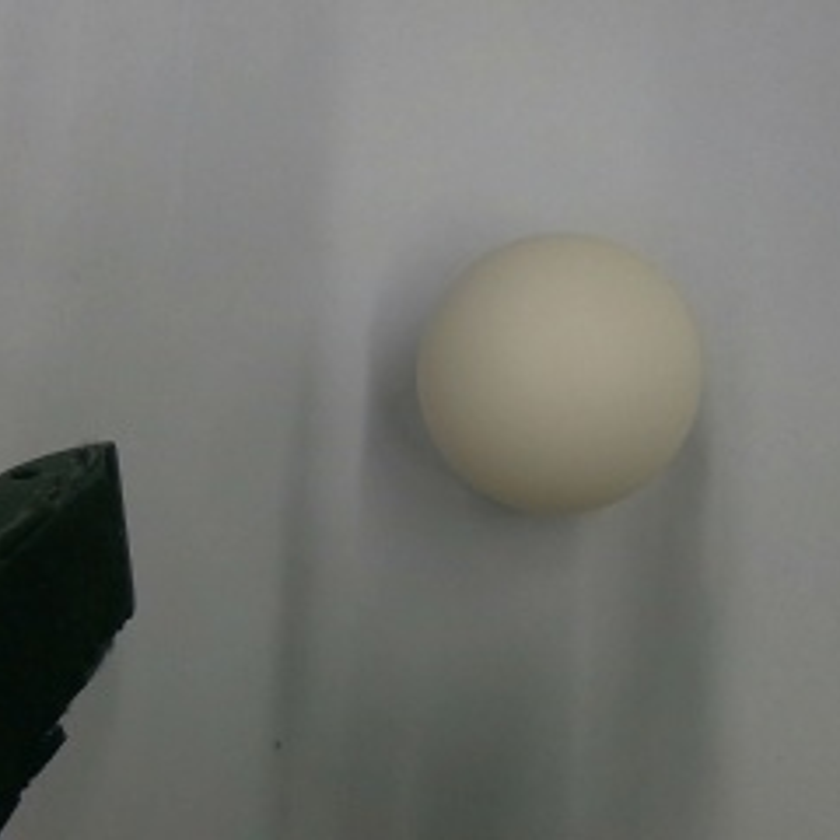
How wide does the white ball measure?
3.9 cm
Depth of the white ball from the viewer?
9.7 cm
